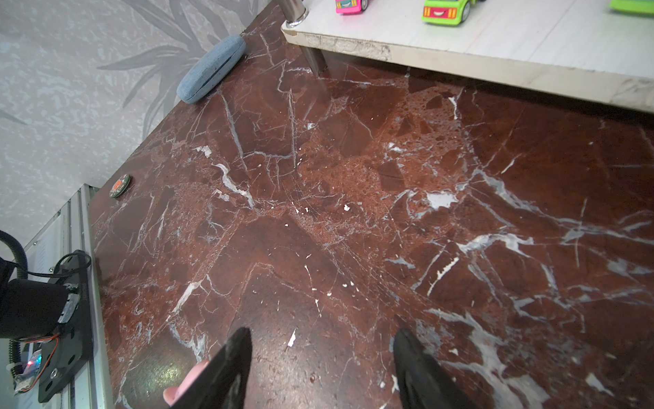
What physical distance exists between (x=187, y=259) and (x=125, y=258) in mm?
134

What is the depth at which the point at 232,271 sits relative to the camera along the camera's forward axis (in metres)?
0.238

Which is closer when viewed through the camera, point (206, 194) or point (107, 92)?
point (206, 194)

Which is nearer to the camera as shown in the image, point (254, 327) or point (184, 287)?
point (254, 327)

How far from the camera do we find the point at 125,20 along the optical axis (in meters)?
0.446

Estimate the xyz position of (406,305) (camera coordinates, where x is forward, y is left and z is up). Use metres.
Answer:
(0.166, -0.056, -0.067)

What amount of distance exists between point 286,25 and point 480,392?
363 mm

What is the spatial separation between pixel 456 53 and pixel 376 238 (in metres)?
0.135

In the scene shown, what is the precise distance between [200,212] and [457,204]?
0.293 m

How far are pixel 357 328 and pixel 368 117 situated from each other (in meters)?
0.196

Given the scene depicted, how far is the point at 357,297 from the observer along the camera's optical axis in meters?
0.181

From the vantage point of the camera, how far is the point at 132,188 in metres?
0.409

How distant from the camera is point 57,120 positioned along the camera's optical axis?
442mm

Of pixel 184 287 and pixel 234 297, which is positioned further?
pixel 184 287

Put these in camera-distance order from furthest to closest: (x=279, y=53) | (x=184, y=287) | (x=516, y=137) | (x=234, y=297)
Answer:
(x=279, y=53)
(x=184, y=287)
(x=234, y=297)
(x=516, y=137)

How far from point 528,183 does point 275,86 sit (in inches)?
13.19

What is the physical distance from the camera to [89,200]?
47.4 centimetres

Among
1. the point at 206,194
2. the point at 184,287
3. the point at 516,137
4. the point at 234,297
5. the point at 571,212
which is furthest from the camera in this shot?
the point at 206,194

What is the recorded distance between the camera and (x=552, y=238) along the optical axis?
0.152 m

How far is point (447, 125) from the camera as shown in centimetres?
21.5

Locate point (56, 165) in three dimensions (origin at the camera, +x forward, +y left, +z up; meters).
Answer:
(0.468, 0.570, 0.078)

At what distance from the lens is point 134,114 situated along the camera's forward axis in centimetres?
51.6

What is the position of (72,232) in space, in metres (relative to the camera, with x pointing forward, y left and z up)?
(0.427, 0.488, -0.050)
